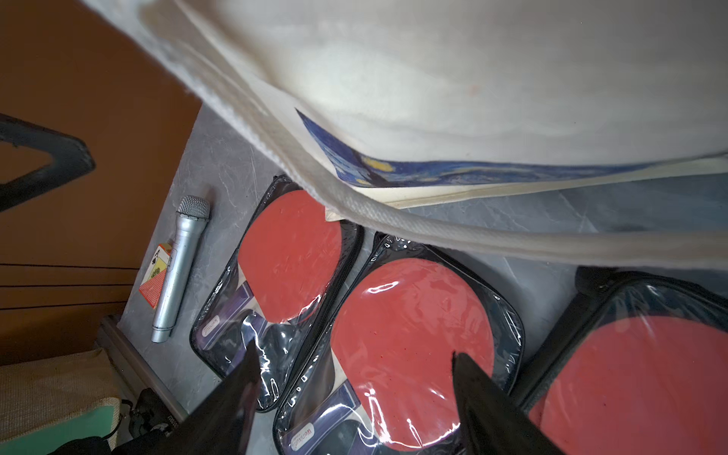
Checking the point at column 593, row 413 against the point at column 548, row 230, the farther from the camera turns out to be the point at column 548, row 230.
Checking the point at column 595, row 322 against the point at column 323, row 369, the farther from the camera turns out to be the point at column 323, row 369.
Checking the point at column 239, row 414 against the point at column 477, row 336, the farther from the camera turns out to be the point at column 477, row 336.
The distance from the camera to the point at column 180, row 171 is 527 millimeters.
